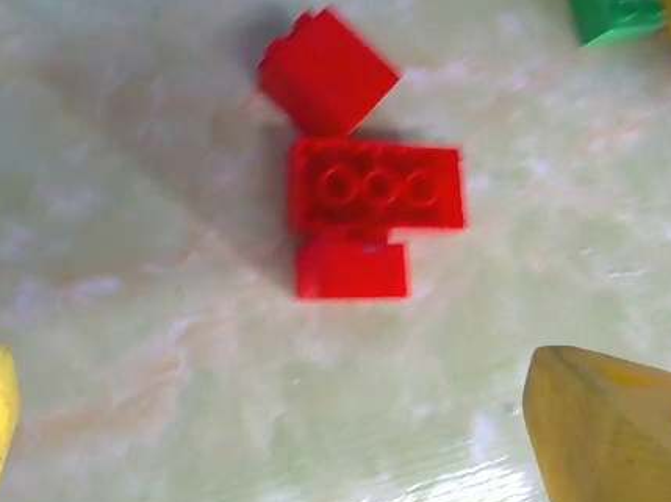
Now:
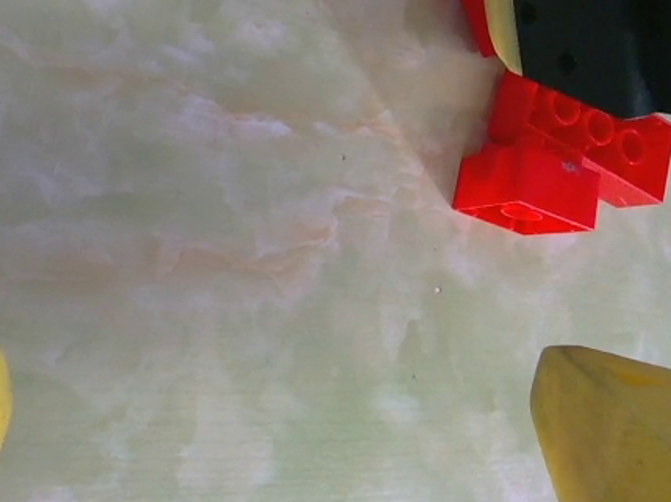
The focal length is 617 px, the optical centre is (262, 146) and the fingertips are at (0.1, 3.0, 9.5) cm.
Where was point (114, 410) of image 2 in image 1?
out of view
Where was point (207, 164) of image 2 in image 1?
[49, 340]
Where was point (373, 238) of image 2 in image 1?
[222, 353]
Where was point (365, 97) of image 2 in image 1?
[186, 226]
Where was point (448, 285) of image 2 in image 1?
[306, 372]
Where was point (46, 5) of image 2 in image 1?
out of view
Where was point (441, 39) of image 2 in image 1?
[252, 143]
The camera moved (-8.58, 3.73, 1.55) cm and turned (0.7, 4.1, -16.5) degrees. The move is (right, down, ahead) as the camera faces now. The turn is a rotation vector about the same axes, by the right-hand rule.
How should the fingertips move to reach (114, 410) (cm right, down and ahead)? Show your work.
Match in image 1: out of view, so can't triangulate
Estimated depth ≈ 16.4 cm
Right of the camera = (x − centre x) × depth ÷ focal length = (114 − 262) × 16.4 ÷ 617 = -3.9 cm
Down from the camera = (y − centre y) × depth ÷ focal length = (410 − 146) × 16.4 ÷ 617 = 7.0 cm
From the fingertips = (right, down, depth) − fingertips = (-3.9, 7.0, 16.4) − (0.1, 3.0, 9.5) = (-4.0, 4.0, 6.9) cm
Between the fingers? no
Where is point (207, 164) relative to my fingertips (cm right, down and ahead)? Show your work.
Match in image 1: (49, 340)
Lens distortion: small
With the camera's turn undone = (49, 340) rotated by (-0.7, -4.1, 16.5) degrees = (-52, 277)
Disparity in x = -52 − 207 = -259 px
Pixels from centre = -52 − 262 = -314 px
Depth = (focal length × move right − pixels from centre × move ahead) ÷ disparity = (617 × (-8.58) − (-314) × 1.55) ÷ (-259) = (-5293.86 − (-486.7)) ÷ (-259) = -4807.16 ÷ (-259) = 18.6 cm
Right of the camera = (x − centre x) × depth ÷ focal length = (207 − 262) × 18.6 ÷ 617 = -1.7 cm
Down from the camera = (y − centre y) × depth ÷ focal length = (164 − 146) × 18.6 ÷ 617 = 0.5 cm
From the fingertips = (right, down, depth) − fingertips = (-1.7, 0.5, 18.6) − (0.1, 3.0, 9.5) = (-1.8, -2.5, 9.1) cm
Between the fingers? no
